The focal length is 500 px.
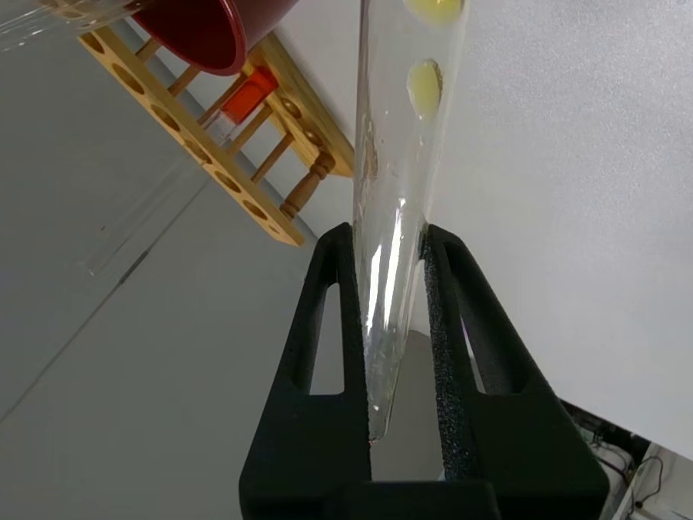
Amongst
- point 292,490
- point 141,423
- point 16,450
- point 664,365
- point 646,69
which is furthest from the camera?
point 141,423

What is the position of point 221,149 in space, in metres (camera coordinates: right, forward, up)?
(-0.081, 0.320, 0.071)

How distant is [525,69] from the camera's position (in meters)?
0.220

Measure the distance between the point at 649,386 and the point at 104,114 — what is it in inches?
21.82

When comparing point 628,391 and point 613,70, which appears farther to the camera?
point 628,391

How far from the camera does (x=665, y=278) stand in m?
0.280

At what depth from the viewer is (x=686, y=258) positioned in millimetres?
257

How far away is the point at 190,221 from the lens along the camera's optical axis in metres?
0.567

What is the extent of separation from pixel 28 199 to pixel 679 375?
56.9cm

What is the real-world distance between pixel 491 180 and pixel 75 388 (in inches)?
18.71

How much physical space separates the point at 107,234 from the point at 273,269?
212 mm

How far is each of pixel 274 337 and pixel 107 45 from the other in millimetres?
472

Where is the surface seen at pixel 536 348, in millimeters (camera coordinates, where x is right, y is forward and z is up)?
(197, 513, -91)

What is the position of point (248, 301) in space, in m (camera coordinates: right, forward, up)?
(-0.127, 0.642, -0.054)

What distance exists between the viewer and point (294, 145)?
1.391 feet

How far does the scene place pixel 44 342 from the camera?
498mm

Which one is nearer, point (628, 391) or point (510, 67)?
point (510, 67)

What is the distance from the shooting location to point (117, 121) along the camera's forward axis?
1.605 ft

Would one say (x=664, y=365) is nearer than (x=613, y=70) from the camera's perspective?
No

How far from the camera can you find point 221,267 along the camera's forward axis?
0.606 meters

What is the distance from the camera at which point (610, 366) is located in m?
0.430

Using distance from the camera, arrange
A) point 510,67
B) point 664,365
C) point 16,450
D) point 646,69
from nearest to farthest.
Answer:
1. point 646,69
2. point 510,67
3. point 664,365
4. point 16,450

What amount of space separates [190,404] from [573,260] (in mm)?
486
